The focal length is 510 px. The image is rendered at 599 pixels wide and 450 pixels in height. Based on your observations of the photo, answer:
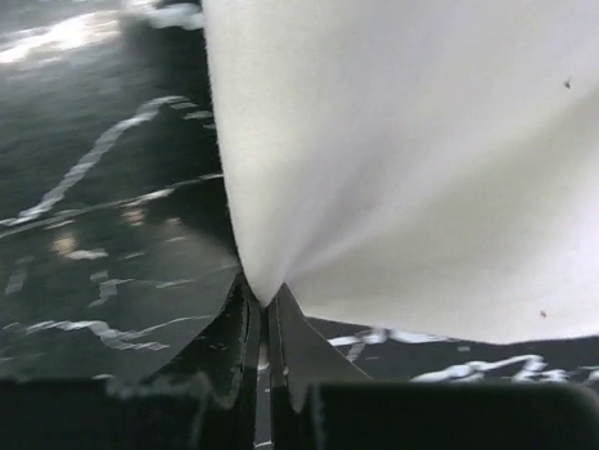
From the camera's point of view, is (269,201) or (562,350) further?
(562,350)

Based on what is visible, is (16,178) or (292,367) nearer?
(292,367)

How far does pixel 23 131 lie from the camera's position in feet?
0.414

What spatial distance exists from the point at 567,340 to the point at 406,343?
66 millimetres

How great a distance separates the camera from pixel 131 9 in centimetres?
11.5

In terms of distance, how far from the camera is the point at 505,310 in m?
0.184

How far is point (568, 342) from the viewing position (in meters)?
0.203

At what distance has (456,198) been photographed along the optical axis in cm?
15.5

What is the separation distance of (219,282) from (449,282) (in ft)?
0.253

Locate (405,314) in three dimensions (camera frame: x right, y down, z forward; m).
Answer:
(0.037, 0.031, 0.179)

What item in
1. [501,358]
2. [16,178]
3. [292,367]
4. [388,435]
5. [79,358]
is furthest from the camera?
[501,358]

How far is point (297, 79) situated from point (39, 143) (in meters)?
0.070

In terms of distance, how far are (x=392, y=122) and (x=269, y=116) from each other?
3.4 cm

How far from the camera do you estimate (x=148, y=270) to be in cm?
15.5

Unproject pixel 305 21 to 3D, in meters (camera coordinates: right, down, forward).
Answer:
(0.001, -0.050, 0.122)

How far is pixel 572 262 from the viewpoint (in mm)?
174

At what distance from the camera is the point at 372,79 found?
5.19 inches

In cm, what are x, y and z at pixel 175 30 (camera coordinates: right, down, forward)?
(-3.0, -4.7, 12.0)

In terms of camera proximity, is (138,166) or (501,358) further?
(501,358)

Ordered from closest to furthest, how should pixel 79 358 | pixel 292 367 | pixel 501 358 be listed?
pixel 292 367 < pixel 79 358 < pixel 501 358

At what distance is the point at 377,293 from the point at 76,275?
0.097m

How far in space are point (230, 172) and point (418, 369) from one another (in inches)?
4.40

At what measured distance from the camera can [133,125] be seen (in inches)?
5.12
